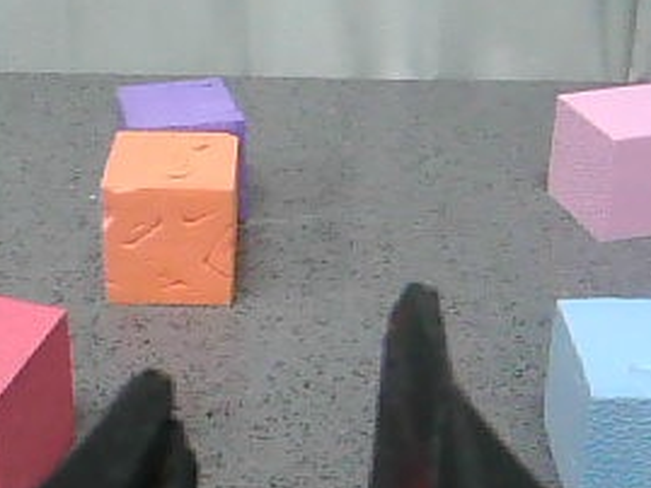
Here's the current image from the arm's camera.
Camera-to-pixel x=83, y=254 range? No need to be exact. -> roughly 594 millimeters
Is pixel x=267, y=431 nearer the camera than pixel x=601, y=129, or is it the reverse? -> pixel x=267, y=431
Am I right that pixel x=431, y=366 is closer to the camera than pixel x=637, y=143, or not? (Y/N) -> Y
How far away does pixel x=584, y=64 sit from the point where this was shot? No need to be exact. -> roughly 811 millimeters
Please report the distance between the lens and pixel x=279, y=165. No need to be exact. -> roughly 691 millimeters
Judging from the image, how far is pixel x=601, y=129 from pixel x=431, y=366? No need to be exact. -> roughly 504 millimeters
